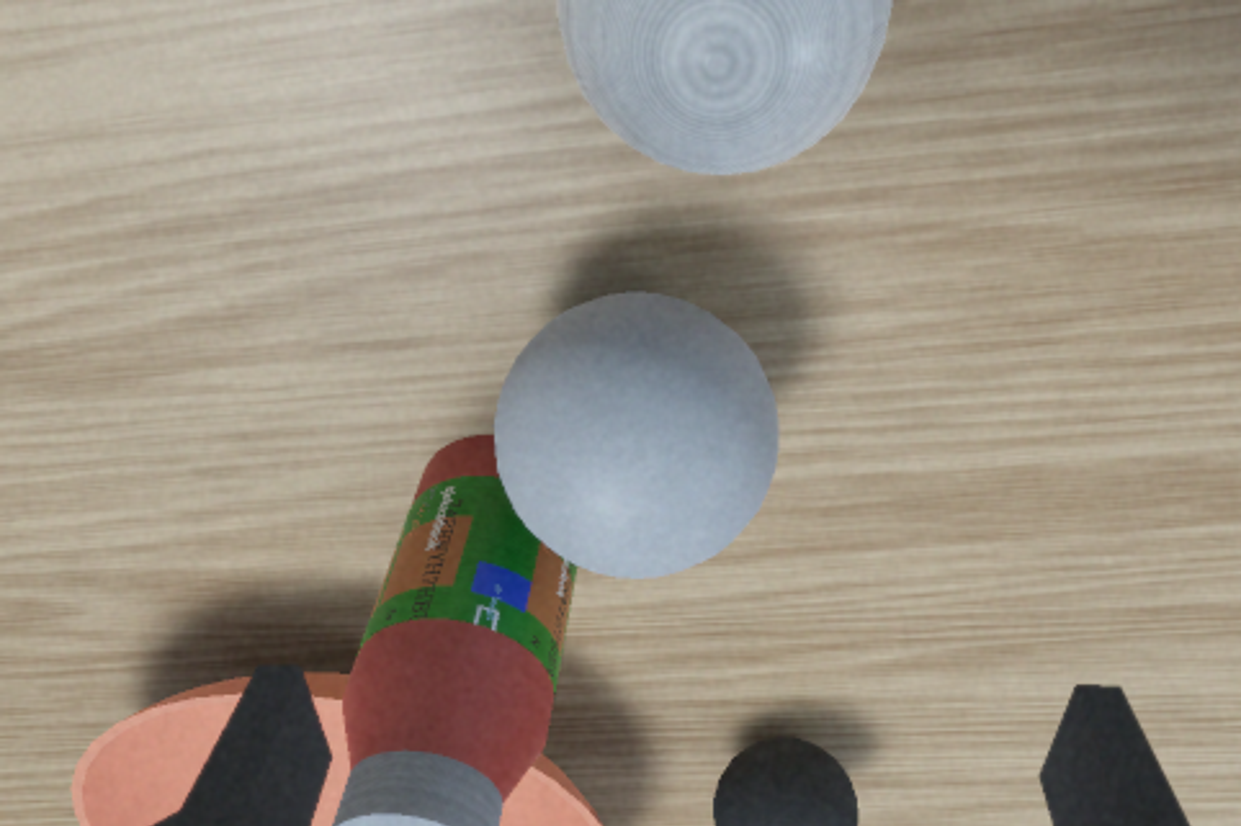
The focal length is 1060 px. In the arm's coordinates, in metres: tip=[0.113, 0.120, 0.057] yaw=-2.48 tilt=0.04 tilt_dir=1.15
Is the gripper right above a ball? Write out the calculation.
Ball: at (637, 436)
Spot straight below the gripper: (715, 241)
Offset right in the picture ≈ -0.012 m
Offset up in the picture ≈ -0.011 m
Picture right, in the arm's axes = (cos(yaw), sin(yaw)) = (cos(-2.48), sin(-2.48)) = (-0.789, -0.614)
Picture up, in the arm's axes = (-sin(yaw), cos(yaw)) = (0.614, -0.789)
Move = offset right × picture right + offset up × picture up = -0.012 × (-0.789, -0.614) + (-0.011) × (0.614, -0.789) = (0.003, 0.016) m
Goal = tip + move = (0.113, 0.120) + (0.003, 0.016) = (0.116, 0.136) m
Length of the move = √(0.003² + 0.016²) = 0.016 m
Lined up (within 0.02 m)? 0.016 < 0.02, so yes
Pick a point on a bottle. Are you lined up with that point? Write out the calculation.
Bottle: at (449, 683)
Spot straight below the gripper: (715, 241)
Offset right in the picture ≈ -0.047 m
Offset up in the picture ≈ -0.055 m
Picture right, in the arm's axes = (cos(yaw), sin(yaw)) = (cos(-2.48), sin(-2.48)) = (-0.789, -0.614)
Picture up, in the arm's axes = (-sin(yaw), cos(yaw)) = (0.614, -0.789)
Move = offset right × picture right + offset up × picture up = -0.047 × (-0.789, -0.614) + (-0.055) × (0.614, -0.789) = (0.003, 0.072) m
Goal = tip + move = (0.113, 0.120) + (0.003, 0.072) = (0.116, 0.192) m
Length of the move = √(0.003² + 0.072²) = 0.072 m
Lined up (within 0.02 m)? 0.072 ≥ 0.02, so no
